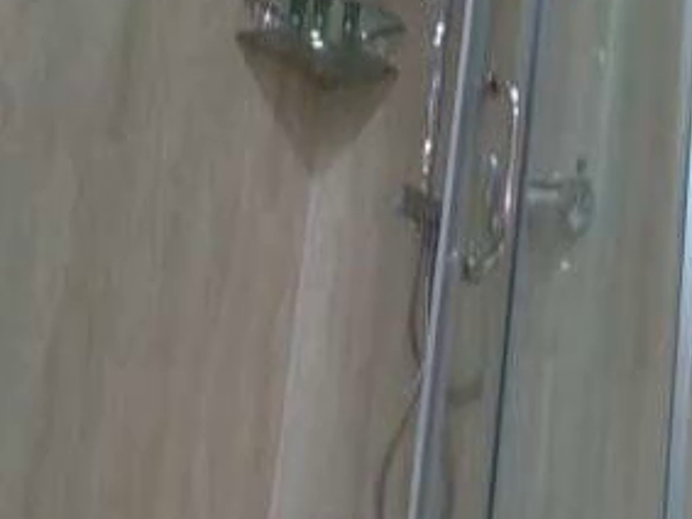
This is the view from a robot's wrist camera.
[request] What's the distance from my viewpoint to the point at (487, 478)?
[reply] Roughly 1.216 meters.
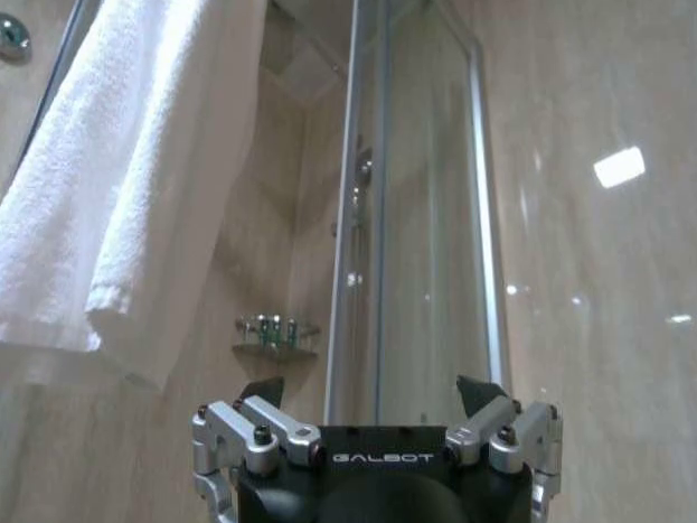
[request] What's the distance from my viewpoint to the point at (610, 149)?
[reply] Roughly 0.726 meters.
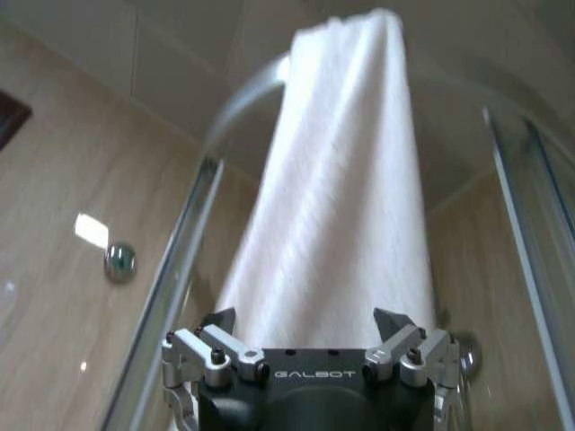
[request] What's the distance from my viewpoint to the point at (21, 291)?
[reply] Roughly 0.704 meters.
